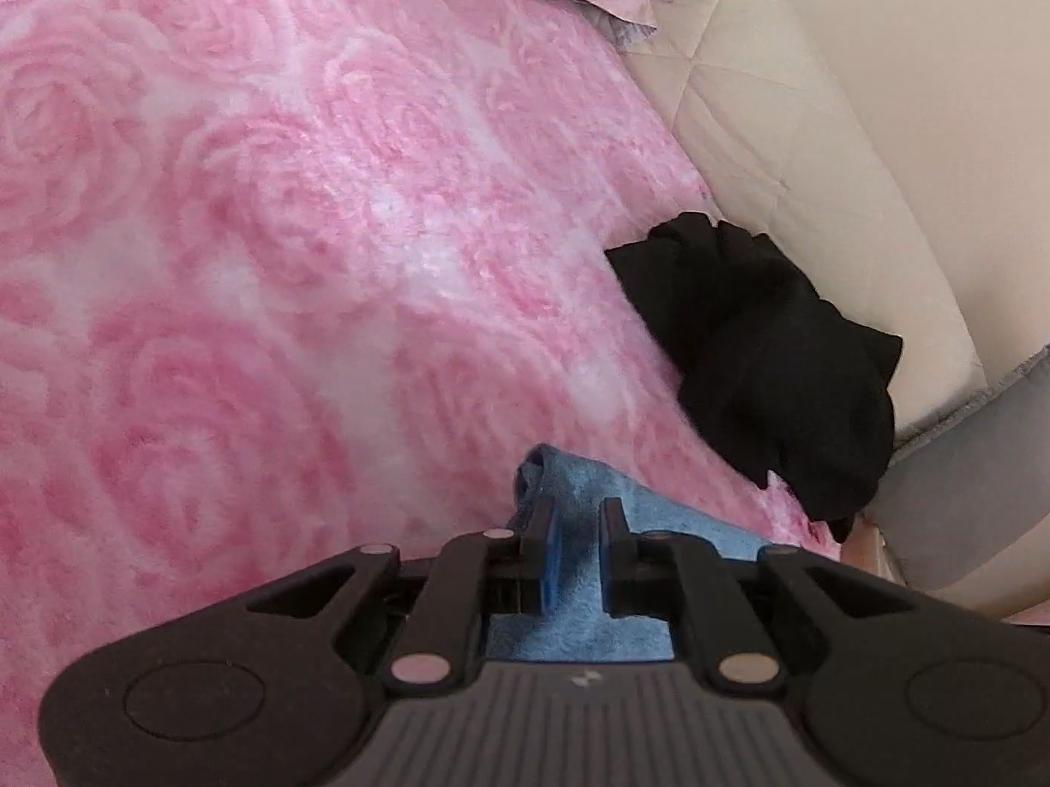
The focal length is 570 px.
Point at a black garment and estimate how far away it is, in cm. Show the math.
Location: (786, 383)
Edges: (697, 429), (810, 281)
Size in the image = √((810 − 697)² + (429 − 281)²) = 186 px
Real size ≈ 13.5 cm
Distance = focal length × real size / size in the image = 570 × 13.5 / 186 = 41.4 cm
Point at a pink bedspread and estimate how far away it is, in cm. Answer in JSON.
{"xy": [311, 190], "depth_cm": 21.3}
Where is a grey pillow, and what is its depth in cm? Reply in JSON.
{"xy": [973, 482], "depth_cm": 66.7}
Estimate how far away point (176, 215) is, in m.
0.156
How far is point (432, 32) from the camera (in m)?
0.349
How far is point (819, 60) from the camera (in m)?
0.649
